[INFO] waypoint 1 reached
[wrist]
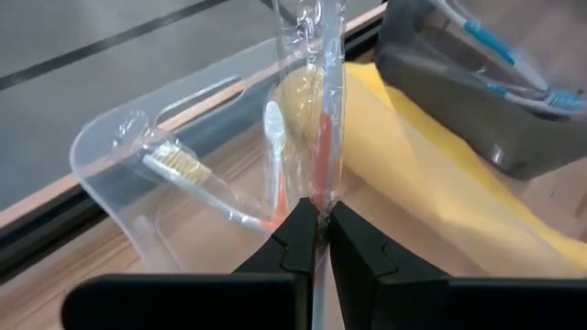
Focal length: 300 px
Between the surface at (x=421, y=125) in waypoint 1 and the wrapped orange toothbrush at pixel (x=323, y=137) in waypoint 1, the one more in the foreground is the wrapped orange toothbrush at pixel (x=323, y=137) in waypoint 1.
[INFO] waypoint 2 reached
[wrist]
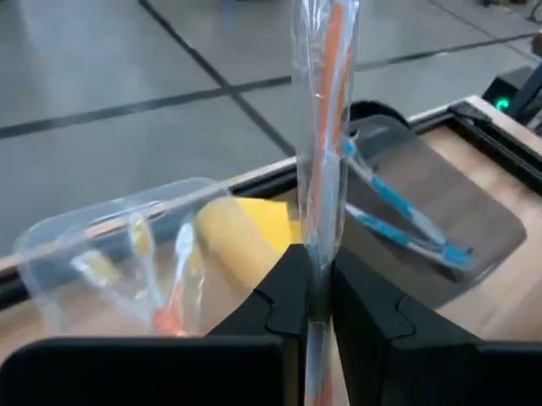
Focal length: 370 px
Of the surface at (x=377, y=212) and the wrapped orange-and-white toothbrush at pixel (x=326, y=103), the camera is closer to the wrapped orange-and-white toothbrush at pixel (x=326, y=103).
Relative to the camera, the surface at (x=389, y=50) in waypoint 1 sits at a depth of twenty-six centimetres.
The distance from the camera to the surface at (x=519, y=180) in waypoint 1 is twenty-five centimetres.
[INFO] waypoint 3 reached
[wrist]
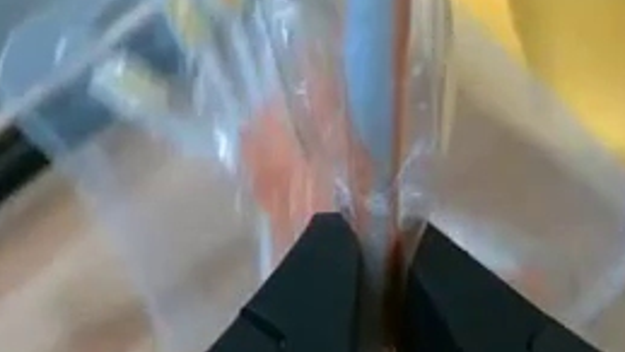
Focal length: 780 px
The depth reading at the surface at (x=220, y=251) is thirty-one centimetres.
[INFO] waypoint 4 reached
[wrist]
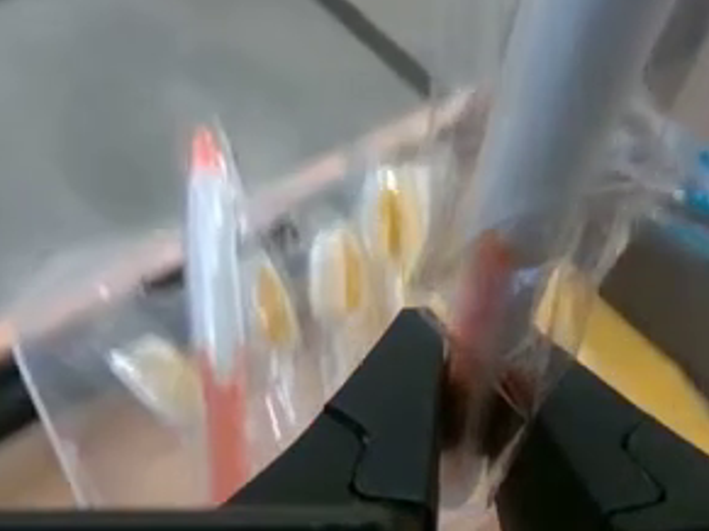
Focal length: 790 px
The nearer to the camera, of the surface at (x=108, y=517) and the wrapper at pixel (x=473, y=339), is the surface at (x=108, y=517).
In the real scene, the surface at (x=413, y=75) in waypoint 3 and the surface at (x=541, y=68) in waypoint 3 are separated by twenty centimetres, point to point.
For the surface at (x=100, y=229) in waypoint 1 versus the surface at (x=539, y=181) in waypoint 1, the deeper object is the surface at (x=539, y=181) in waypoint 1.
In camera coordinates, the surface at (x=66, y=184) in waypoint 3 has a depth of thirty-five centimetres.
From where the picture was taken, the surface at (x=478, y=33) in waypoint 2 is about four hundred centimetres away.
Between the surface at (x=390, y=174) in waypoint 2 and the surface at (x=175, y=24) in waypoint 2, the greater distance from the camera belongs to the surface at (x=175, y=24) in waypoint 2.
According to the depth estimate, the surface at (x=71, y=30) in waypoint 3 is twenty-nine centimetres from the camera.
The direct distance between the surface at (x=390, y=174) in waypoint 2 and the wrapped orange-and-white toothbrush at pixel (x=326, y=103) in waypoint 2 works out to forty centimetres.
